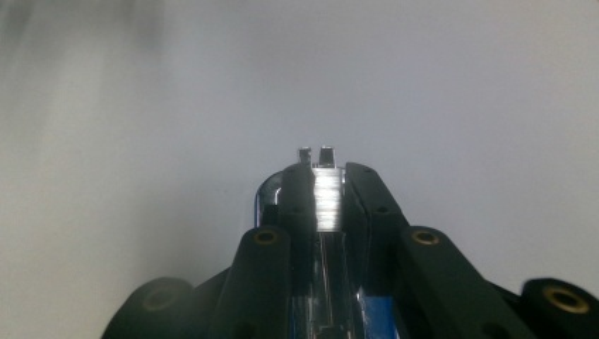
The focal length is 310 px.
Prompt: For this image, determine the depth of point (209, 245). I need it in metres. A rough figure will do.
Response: About 0.14 m.

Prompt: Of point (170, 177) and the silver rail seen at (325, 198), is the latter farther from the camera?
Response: No.

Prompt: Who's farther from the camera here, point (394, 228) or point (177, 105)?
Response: Point (177, 105).

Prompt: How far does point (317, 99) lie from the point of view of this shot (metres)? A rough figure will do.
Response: About 0.19 m.

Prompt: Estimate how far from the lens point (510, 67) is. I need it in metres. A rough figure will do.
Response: About 0.20 m.

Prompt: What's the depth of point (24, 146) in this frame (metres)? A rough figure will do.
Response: About 0.18 m.

